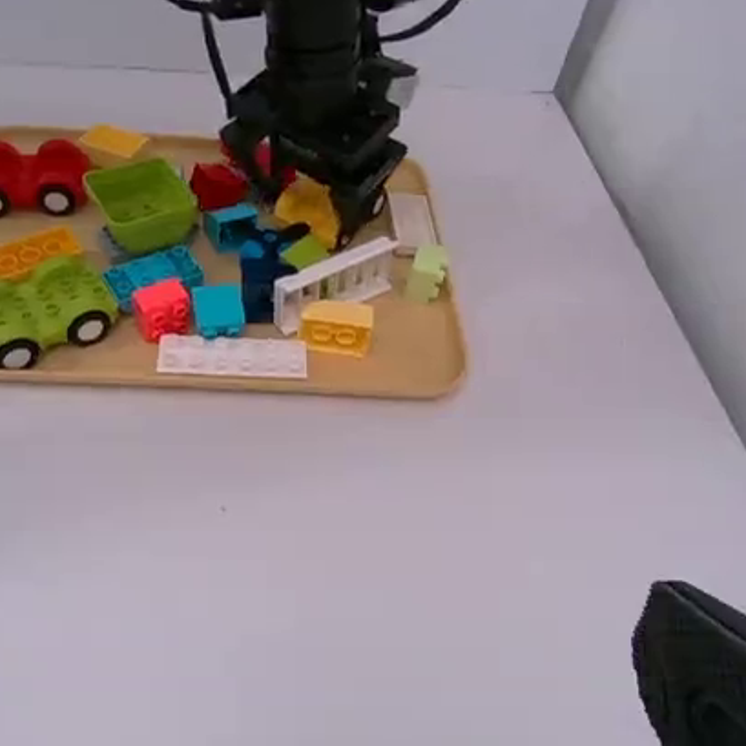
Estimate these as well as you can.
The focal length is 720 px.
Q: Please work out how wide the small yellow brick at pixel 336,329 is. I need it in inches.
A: around 1.9 in
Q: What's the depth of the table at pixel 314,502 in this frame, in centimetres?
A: around 41.7 cm
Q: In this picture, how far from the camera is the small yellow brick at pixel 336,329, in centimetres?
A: around 47.5 cm
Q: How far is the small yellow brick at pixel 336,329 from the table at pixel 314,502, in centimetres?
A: around 12.0 cm
